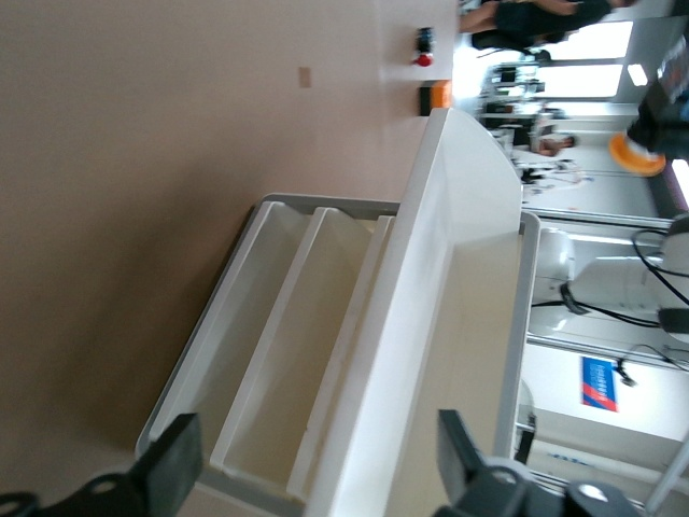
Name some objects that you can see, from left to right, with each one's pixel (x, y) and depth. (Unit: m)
1. white plastic storage bin: [353, 423], 0.180 m
2. black and red object: [425, 37], 0.944 m
3. orange and black box: [433, 94], 0.973 m

